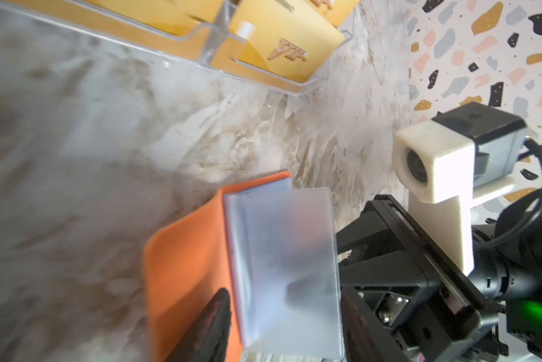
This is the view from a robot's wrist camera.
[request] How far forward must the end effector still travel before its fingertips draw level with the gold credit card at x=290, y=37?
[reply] 101 millimeters
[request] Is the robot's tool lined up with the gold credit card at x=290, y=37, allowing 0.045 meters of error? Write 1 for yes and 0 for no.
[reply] 0
